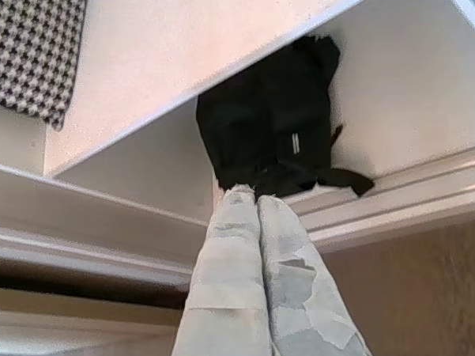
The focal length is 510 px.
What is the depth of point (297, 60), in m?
1.052
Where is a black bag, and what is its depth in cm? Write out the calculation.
Pixel: (269, 136)
Edge pixels: (206, 148), (330, 117)
Span in pixels = √((330 - 206)² + (148 - 117)²) = 128 px
Physical span ≈ 29.0 cm
Distance = focal length · physical span / span in pixels = 510 · 29.0 / 128 = 115.5 cm
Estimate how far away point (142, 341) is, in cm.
152.4
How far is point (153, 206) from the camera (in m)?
1.154
